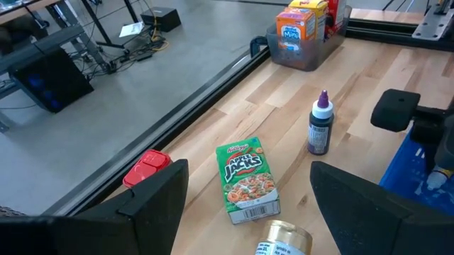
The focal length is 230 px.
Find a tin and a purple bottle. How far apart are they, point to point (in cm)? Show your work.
Tin: pixel (284, 239), depth ≈ 24.8 cm
Purple bottle: pixel (320, 127), depth ≈ 33.5 cm
Difference across the image ≈ 14.2 cm
Depth difference = 33.5 - 24.8 = 8.7 cm
Distance = sqrt(difference across the image^2 + depth difference^2) = sqrt(14.2^2 + 8.7^2) = 16.7 cm
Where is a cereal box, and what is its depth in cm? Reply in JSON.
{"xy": [247, 176], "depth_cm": 33.1}
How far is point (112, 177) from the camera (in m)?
0.416
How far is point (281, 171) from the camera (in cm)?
37.3
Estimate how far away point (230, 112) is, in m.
0.497
